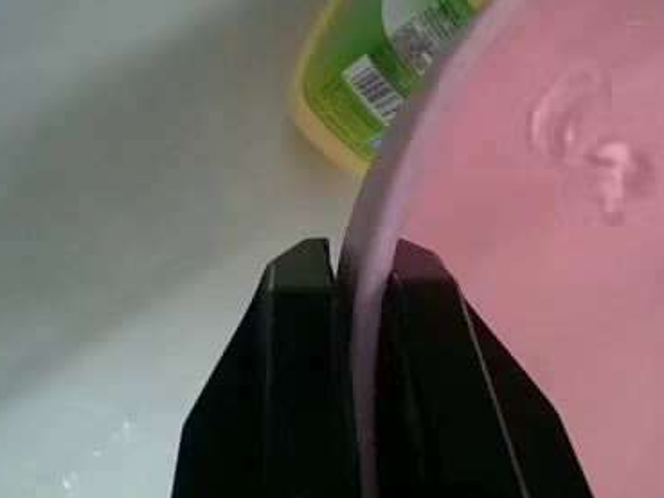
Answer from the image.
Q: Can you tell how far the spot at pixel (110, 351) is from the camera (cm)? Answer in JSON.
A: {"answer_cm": 26.2}
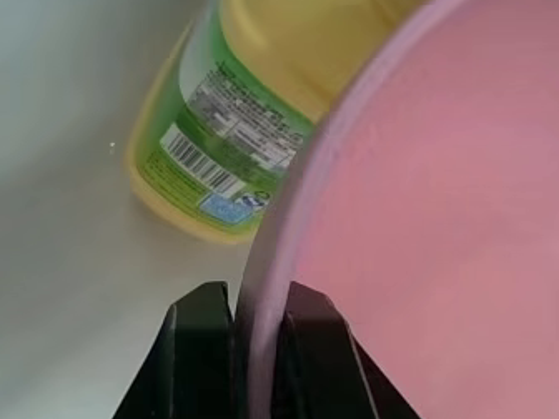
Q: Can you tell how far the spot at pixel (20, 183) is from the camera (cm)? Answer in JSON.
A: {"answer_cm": 25.3}
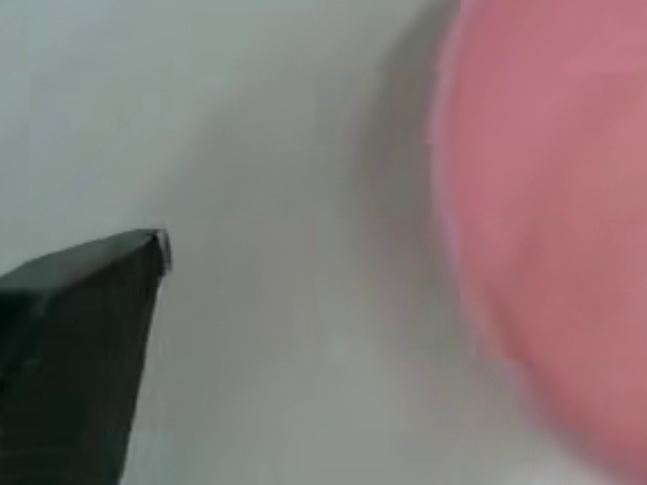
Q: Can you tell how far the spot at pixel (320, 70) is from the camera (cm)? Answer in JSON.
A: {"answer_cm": 22.5}
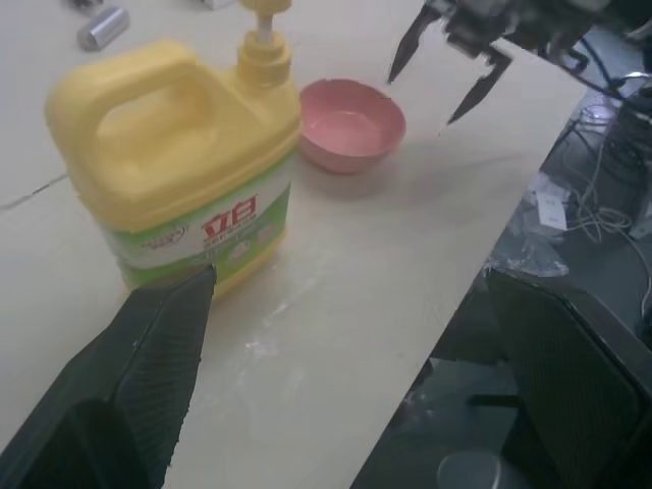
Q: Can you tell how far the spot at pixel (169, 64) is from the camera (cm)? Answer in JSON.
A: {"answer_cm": 19.0}
